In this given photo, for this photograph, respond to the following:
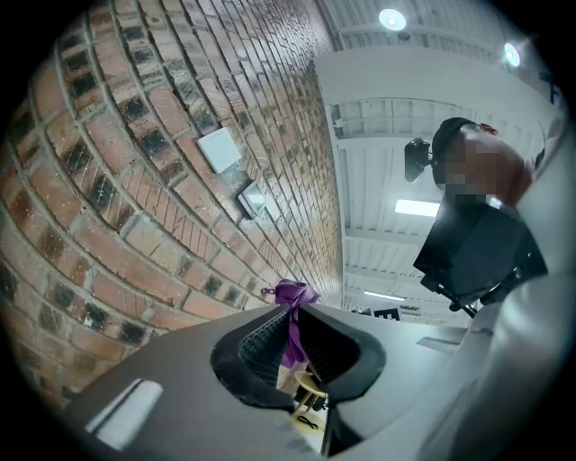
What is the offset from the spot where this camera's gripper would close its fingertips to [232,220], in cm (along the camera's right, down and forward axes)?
(-15.9, -8.1, 23.4)

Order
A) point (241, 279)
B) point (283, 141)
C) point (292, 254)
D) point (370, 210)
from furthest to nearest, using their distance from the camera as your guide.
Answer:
point (370, 210)
point (292, 254)
point (283, 141)
point (241, 279)

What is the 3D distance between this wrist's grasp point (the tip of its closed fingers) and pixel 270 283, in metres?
0.447

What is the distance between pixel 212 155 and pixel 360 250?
2802 mm

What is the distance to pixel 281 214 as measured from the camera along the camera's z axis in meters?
0.539

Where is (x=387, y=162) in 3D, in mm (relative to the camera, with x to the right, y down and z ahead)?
(1101, -769, 1246)

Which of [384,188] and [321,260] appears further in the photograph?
[384,188]

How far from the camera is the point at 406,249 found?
6.425ft

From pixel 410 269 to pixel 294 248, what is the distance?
3.043 metres

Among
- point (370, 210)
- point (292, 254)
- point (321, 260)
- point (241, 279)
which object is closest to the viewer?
point (241, 279)

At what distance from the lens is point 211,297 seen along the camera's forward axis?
11.80 inches

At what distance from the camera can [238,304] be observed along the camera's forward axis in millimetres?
382

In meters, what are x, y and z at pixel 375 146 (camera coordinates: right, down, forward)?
(0.851, -0.836, 1.088)

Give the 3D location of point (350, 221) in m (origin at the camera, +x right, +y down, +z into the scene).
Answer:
(1.016, -0.143, 2.157)

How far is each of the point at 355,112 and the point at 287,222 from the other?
1.421 m

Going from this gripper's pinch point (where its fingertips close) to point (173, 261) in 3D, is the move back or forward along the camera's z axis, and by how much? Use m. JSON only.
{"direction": "forward", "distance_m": 0.112}

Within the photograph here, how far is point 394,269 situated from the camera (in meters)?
2.471

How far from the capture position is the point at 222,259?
328 mm

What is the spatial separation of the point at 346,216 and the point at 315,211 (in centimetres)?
146.1

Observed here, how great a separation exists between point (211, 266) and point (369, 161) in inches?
69.33

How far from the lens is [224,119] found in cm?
26.7

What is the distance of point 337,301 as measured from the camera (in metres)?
2.606

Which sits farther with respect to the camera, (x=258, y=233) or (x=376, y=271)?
(x=376, y=271)

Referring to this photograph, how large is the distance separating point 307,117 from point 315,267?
0.988m

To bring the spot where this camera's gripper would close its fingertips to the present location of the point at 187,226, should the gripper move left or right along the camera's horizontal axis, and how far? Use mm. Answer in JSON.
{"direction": "left", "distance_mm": 220}

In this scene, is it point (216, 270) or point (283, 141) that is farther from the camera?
point (283, 141)

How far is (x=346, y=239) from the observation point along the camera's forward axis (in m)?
2.437
